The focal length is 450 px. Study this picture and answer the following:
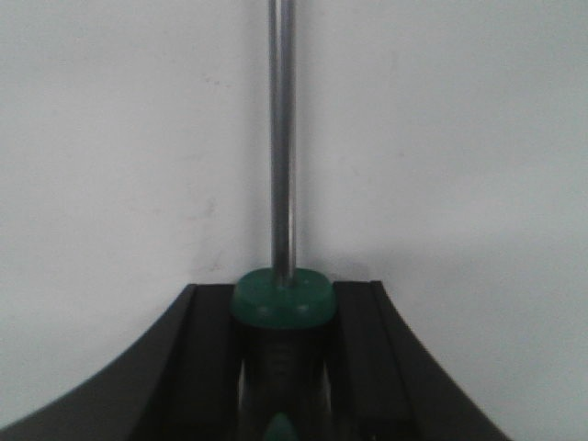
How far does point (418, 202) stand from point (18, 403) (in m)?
0.13

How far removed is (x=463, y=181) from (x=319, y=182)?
0.04 m

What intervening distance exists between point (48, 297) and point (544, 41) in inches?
5.89

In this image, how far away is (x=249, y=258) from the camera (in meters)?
0.13

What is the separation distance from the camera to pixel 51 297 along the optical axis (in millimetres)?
131

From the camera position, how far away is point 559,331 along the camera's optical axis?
13.2cm

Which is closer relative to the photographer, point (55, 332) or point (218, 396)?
point (218, 396)

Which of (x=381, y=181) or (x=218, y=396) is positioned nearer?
(x=218, y=396)

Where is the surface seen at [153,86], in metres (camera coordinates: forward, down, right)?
(0.116, -0.029, -0.033)

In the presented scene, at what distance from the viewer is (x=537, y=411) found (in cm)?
13.8

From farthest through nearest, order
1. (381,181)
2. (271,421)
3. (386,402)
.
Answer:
1. (381,181)
2. (271,421)
3. (386,402)

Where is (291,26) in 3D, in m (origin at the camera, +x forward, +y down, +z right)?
(0.103, -0.040, 0.002)

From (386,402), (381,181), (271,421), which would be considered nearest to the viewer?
(386,402)

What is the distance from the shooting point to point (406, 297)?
0.13m

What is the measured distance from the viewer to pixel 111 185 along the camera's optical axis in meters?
0.12

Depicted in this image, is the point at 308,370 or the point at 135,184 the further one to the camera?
the point at 135,184

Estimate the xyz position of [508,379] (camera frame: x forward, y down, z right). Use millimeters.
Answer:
(136, 54, 67)

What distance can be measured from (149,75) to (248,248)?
5.2 centimetres

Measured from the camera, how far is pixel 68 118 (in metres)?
0.12

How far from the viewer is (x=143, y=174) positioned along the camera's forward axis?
0.400 ft

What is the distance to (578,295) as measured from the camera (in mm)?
129

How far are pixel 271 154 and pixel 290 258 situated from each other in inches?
1.04

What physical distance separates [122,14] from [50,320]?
88 millimetres
